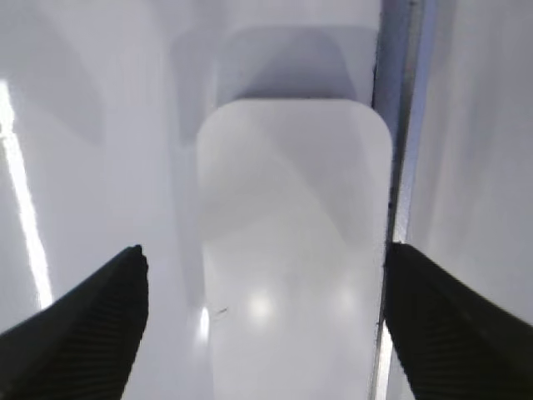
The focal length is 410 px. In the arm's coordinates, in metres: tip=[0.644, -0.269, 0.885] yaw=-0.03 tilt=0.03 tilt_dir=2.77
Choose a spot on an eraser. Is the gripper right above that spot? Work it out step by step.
Eraser: pixel (291, 250)
Spot straight below the gripper: (265, 213)
Gap right in the image ≈ 0.011 m
Gap up in the image ≈ -0.017 m
Image right, in the arm's axes = (cos(yaw), sin(yaw)) = (cos(-0.03), sin(-0.03)) = (1.000, -0.030)
Image up, in the arm's axes = (-sin(yaw), cos(yaw)) = (0.030, 1.000)
Move = gap right × image right + gap up × image up = 0.011 × (1.000, -0.030) + (-0.017) × (0.030, 1.000) = (0.010, -0.017) m
New position = tip + move = (0.644, -0.269) + (0.010, -0.017) = (0.654, -0.286) m
Distance to move = √(0.010² + (-0.017)²) = 0.01972 m
Lined up (within 0.02 m)? 0.01972 < 0.02, so yes
